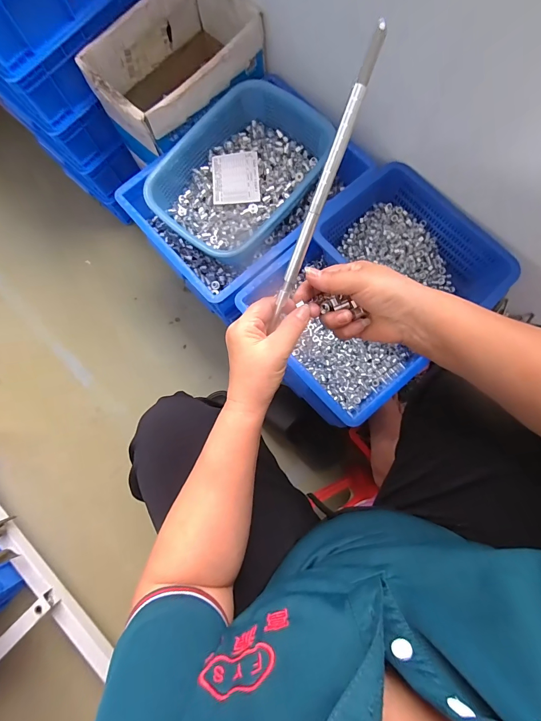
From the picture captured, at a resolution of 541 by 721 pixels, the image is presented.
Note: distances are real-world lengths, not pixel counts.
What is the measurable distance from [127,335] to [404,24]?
0.837m

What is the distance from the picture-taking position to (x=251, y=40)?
59.0 centimetres

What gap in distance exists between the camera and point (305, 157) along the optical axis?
67.3cm

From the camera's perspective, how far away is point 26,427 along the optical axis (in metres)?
0.865

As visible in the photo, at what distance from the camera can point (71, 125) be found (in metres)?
0.676

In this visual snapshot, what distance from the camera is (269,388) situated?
320 millimetres

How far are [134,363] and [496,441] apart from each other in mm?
799

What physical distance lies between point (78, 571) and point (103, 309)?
67.0 centimetres

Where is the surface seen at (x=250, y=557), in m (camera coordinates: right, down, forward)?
(-0.023, 0.222, 0.367)

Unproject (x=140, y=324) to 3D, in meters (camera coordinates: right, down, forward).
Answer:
(-0.357, -0.098, 0.894)

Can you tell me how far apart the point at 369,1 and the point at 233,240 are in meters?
0.404

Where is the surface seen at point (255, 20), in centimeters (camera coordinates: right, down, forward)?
(-2.6, -61.1, 58.5)

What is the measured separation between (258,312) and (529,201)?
0.533 m

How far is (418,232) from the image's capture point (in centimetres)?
62.9

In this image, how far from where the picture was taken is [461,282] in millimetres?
649

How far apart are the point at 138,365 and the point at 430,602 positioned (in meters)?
0.814

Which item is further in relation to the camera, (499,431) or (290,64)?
(290,64)

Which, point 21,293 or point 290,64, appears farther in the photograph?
point 21,293

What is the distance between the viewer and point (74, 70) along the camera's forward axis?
61.1 centimetres

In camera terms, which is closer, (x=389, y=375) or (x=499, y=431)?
(x=499, y=431)

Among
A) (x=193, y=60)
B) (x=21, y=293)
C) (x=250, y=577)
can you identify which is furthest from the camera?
(x=21, y=293)

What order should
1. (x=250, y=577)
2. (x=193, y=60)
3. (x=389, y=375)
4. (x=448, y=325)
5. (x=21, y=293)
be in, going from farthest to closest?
(x=21, y=293), (x=193, y=60), (x=389, y=375), (x=250, y=577), (x=448, y=325)

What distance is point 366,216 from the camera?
64.5cm
